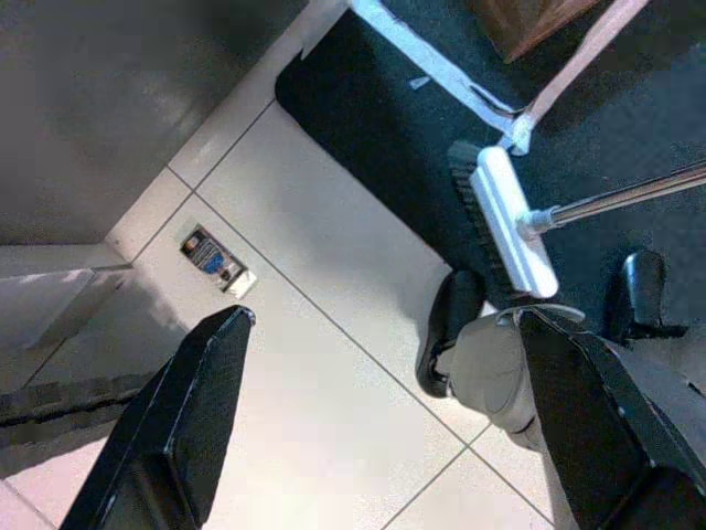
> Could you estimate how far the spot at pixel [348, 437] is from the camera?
708 mm.
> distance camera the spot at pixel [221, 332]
The spot at pixel [221, 332] sits about 92 mm away.
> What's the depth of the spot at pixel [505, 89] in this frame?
The spot at pixel [505, 89] sits about 663 mm away.
